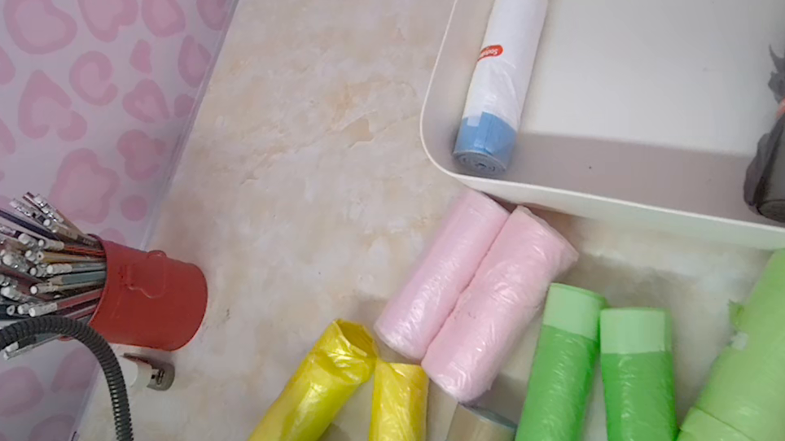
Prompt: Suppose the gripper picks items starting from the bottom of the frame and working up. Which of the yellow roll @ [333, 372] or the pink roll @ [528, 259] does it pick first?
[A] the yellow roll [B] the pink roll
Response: A

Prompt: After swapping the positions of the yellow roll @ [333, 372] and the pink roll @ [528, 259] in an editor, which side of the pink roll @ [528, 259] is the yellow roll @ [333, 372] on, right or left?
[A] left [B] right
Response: B

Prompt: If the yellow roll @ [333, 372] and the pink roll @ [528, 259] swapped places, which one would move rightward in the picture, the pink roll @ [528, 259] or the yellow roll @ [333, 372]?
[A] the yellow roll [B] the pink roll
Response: A

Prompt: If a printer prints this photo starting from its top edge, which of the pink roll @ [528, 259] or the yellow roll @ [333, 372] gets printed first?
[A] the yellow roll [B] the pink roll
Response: B

